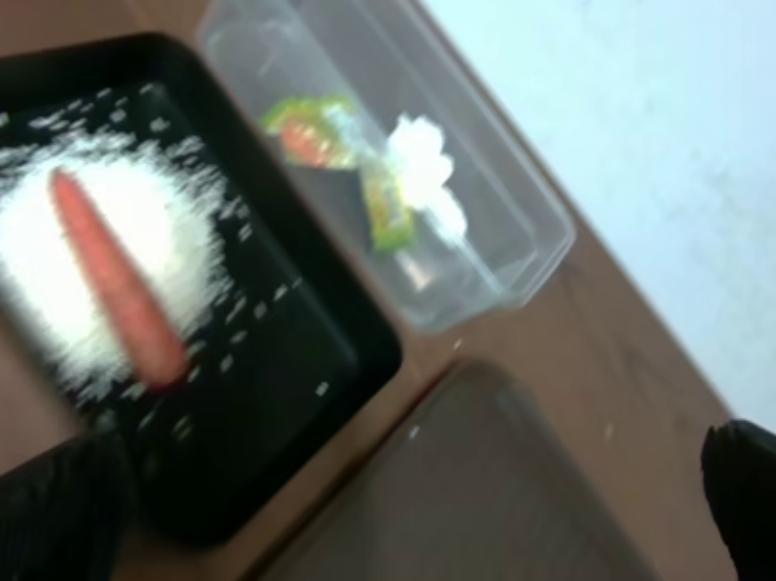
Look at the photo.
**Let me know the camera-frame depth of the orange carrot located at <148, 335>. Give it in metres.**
Approximately 0.322 metres.

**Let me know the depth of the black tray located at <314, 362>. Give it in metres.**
Approximately 0.406 metres.

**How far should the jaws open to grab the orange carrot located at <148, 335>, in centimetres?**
Approximately 2.3 centimetres.

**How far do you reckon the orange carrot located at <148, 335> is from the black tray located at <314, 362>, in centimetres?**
Approximately 11.5 centimetres.

